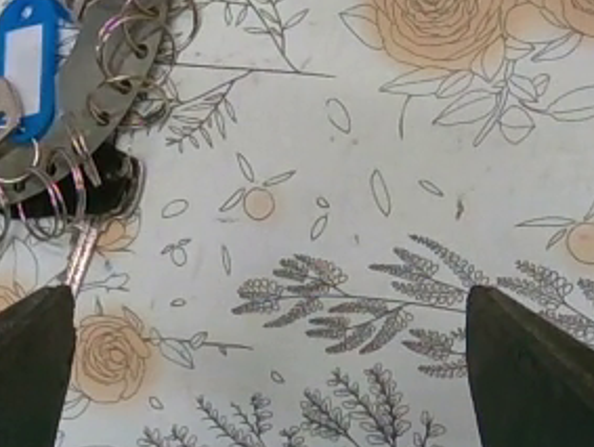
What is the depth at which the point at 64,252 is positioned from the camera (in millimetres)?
249

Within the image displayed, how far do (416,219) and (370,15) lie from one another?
5.8cm

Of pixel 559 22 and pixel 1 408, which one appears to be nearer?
pixel 1 408

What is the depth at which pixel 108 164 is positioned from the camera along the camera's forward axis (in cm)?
24.4

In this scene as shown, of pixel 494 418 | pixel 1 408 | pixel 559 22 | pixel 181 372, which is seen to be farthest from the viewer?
pixel 181 372

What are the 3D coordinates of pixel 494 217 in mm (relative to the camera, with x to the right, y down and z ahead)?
(52, -2, 219)

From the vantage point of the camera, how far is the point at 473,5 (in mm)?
223

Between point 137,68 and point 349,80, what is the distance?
6.3 cm

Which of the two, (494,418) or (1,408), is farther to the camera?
(494,418)

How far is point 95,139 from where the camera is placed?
24.2cm

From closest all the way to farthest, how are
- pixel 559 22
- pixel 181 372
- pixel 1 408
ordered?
pixel 1 408 → pixel 559 22 → pixel 181 372

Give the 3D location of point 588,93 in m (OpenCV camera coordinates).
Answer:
(0.075, -0.034, 0.214)

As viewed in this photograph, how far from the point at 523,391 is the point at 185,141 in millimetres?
148

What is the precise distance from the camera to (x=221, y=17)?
0.789ft

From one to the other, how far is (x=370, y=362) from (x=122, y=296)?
75 mm

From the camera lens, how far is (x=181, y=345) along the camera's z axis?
0.782 feet

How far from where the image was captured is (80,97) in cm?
24.6

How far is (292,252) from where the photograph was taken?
0.23 meters

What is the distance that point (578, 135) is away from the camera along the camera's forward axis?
214mm

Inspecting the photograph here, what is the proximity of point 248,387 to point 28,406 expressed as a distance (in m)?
0.12

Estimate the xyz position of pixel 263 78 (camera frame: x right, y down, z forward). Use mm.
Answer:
(-10, -42, 236)

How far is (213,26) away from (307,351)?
9.8cm

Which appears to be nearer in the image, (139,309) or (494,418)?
(494,418)
